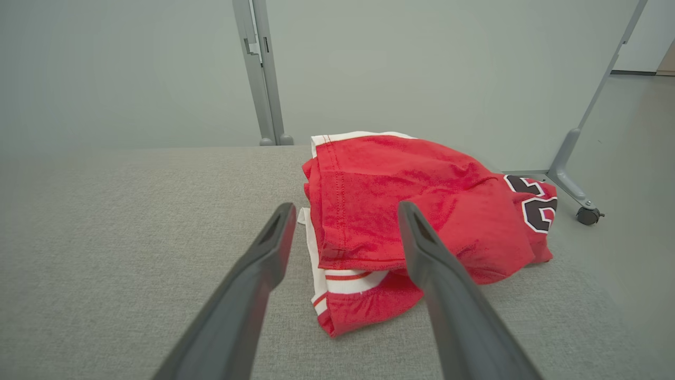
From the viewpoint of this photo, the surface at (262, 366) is 17 cm away.
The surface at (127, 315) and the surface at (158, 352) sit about 5 cm from each other.
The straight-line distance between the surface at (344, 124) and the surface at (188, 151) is 43 cm.
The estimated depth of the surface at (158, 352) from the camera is 18 cm.
